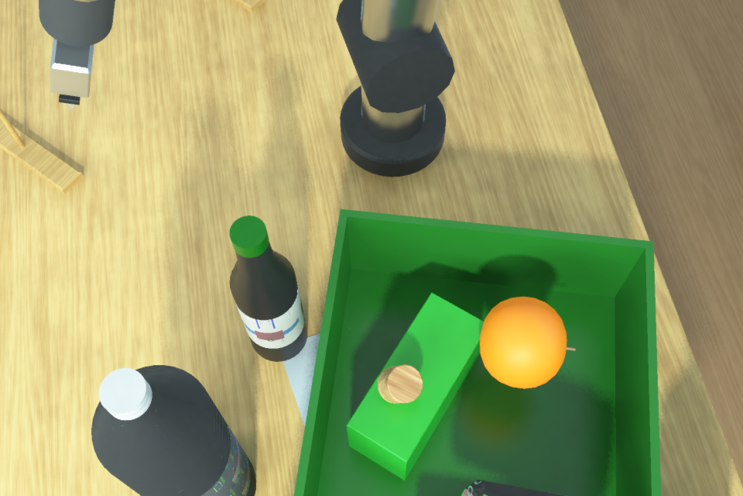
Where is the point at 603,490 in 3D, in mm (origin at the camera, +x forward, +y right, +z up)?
(804, 223, -233)

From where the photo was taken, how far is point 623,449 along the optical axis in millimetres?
793

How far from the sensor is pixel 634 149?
1.938 metres

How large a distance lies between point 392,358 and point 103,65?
55.3cm

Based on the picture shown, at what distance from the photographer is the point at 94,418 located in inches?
23.59

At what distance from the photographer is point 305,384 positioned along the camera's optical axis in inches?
33.76

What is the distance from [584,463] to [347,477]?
23.1 centimetres

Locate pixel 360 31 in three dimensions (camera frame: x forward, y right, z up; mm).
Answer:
(824, -11, 213)

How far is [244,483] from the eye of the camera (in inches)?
29.46

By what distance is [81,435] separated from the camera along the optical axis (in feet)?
2.746

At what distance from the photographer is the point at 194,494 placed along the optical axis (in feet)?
2.122

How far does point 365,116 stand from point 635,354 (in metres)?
0.384

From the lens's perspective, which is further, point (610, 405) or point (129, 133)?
point (129, 133)

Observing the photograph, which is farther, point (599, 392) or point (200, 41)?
point (200, 41)

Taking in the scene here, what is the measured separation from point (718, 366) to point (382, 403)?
1.171 m

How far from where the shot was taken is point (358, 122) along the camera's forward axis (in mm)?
962

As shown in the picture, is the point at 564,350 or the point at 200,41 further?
the point at 200,41

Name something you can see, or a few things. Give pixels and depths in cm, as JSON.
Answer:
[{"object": "cylinder", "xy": [400, 384], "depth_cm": 73.6}]
